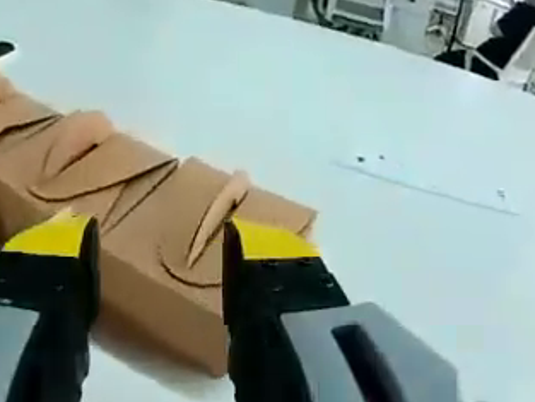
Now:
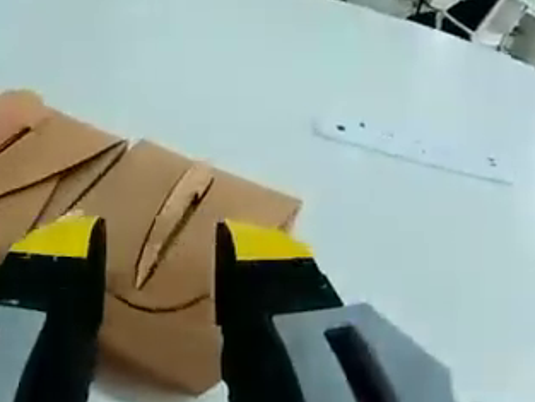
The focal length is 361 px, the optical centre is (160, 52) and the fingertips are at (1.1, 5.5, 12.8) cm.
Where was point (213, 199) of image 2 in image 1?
[245, 206]
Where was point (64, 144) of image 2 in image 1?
[127, 158]
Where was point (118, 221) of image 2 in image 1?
[170, 221]
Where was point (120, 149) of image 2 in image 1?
[173, 165]
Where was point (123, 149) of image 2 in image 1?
[175, 165]
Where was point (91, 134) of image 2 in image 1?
[148, 151]
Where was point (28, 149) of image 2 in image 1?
[97, 160]
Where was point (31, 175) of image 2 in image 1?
[100, 181]
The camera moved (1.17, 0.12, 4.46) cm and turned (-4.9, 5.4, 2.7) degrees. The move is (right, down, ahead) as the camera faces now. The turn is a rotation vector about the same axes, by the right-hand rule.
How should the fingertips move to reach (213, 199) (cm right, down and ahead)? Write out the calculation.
Same point in image 1: (245, 206)
Lens distortion: too large to triangulate
Depth by eye ≈ 15.9 cm
Right of the camera ≈ 2.5 cm
Down from the camera ≈ 6.9 cm
Offset = (right, down, depth) - fingertips = (2.5, 6.9, 15.9) - (1.1, 5.5, 12.8) = (1.4, 1.4, 3.1) cm
Between the fingers? no
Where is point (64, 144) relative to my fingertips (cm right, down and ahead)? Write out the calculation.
Same point in image 1: (127, 158)
Lens distortion: too large to triangulate
Depth by eye ≈ 18.2 cm
Right of the camera ≈ -5.1 cm
Down from the camera ≈ 4.9 cm
Offset = (right, down, depth) - fingertips = (-5.1, 4.9, 18.2) - (1.1, 5.5, 12.8) = (-6.2, -0.6, 5.4) cm
Between the fingers? no
